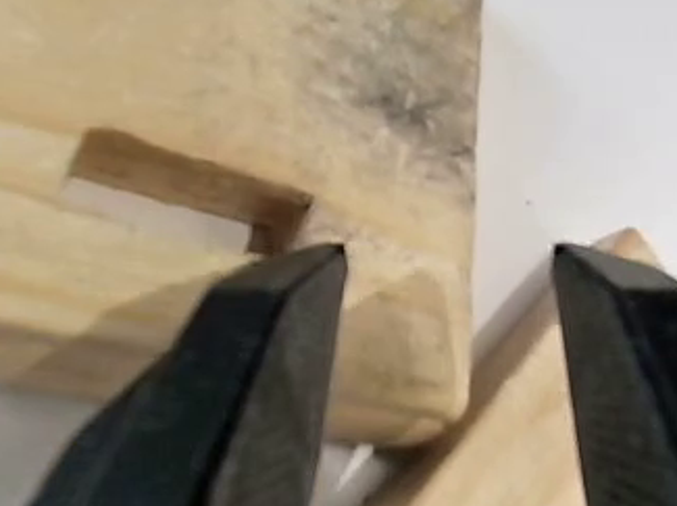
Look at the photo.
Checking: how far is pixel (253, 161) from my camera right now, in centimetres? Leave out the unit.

11.8

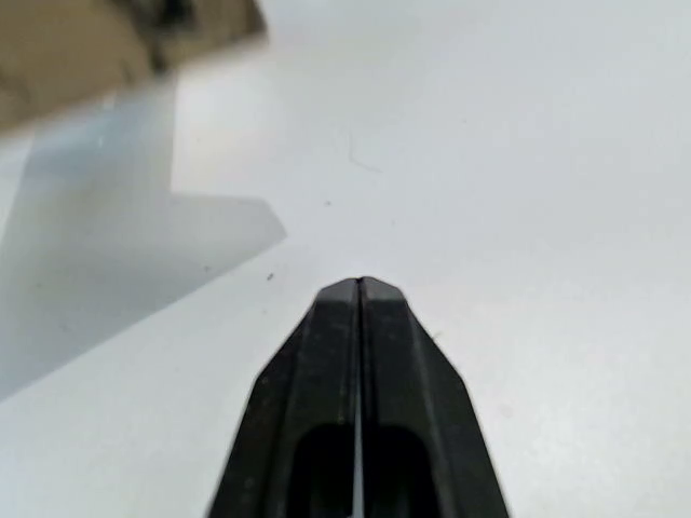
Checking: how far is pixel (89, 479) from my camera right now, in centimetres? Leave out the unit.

8.8

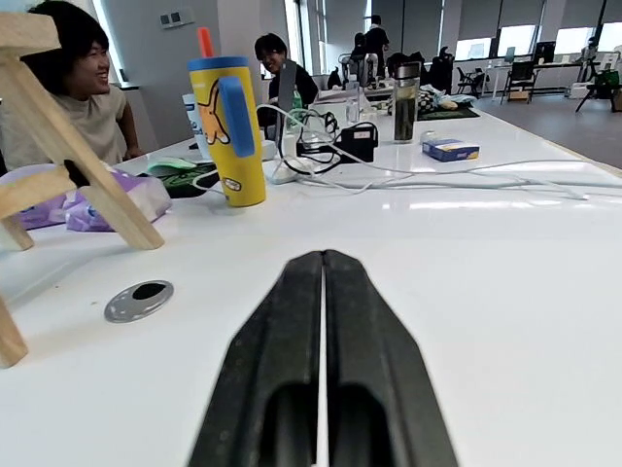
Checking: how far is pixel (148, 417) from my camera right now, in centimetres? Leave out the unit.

17.8

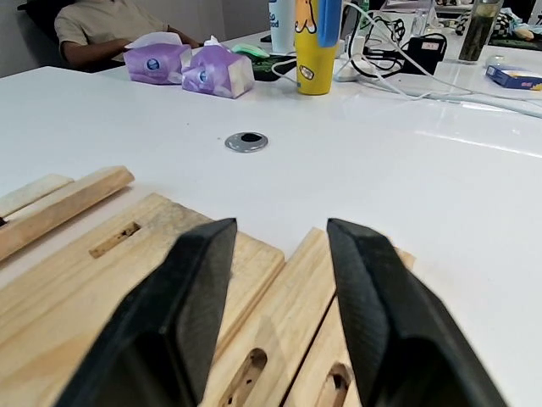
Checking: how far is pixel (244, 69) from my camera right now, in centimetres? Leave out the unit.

50.8

